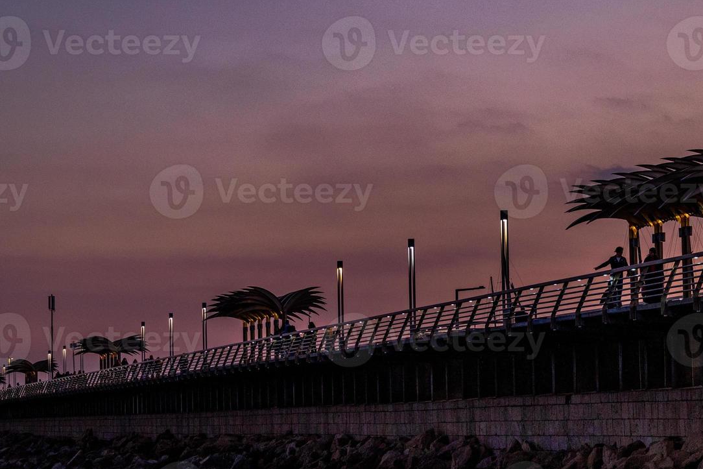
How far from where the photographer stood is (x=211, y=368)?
2596 inches

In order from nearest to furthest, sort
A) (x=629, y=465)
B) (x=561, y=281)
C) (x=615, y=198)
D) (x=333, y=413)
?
1. (x=629, y=465)
2. (x=561, y=281)
3. (x=615, y=198)
4. (x=333, y=413)

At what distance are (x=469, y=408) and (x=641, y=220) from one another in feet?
33.4

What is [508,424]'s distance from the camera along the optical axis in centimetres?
3838

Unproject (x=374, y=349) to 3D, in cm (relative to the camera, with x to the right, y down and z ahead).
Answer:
(86, 427, 4571)

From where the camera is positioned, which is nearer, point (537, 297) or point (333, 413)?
point (537, 297)

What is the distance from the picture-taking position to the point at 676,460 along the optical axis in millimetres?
28374

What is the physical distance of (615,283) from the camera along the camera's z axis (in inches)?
1299

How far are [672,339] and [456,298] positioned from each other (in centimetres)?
2249

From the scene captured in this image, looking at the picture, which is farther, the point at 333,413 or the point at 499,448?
the point at 333,413

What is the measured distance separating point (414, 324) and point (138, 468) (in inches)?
786

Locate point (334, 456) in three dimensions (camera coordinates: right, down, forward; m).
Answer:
(-0.60, 8.14, 45.45)

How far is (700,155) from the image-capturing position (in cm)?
3919

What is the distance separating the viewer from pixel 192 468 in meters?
52.7

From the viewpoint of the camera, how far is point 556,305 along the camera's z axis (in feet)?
113

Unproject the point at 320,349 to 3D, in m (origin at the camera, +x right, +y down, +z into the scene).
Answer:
(-1.35, 4.95, 53.27)

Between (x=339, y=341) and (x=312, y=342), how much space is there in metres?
4.62

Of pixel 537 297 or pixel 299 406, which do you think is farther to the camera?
pixel 299 406

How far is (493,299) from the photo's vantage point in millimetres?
38913

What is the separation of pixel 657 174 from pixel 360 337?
13179 mm

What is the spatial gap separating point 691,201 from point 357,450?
1488 cm

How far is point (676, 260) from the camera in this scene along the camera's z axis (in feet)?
96.8

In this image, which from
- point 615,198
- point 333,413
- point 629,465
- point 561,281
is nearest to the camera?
point 629,465
